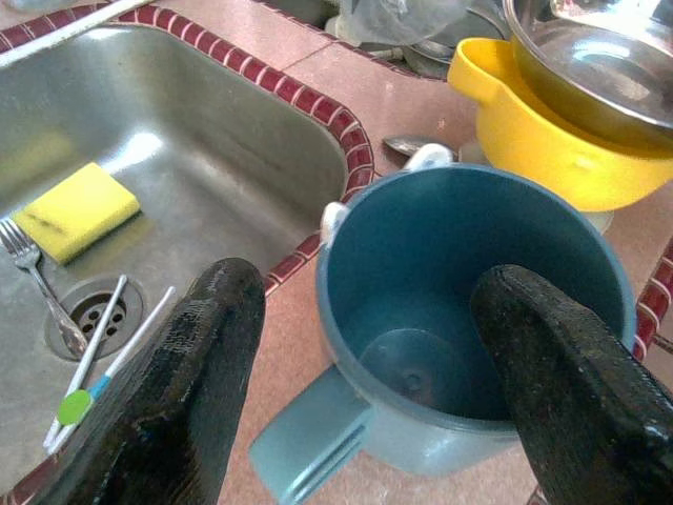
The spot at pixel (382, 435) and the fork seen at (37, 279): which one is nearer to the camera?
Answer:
spot at pixel (382, 435)
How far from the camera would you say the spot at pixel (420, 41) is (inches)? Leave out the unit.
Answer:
23.1
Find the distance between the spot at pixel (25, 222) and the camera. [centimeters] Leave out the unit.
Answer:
39.0
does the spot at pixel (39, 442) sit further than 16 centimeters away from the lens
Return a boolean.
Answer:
True
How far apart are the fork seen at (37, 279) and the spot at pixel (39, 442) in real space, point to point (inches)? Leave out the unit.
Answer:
5.8
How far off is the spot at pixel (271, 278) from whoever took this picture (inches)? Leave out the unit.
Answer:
8.5
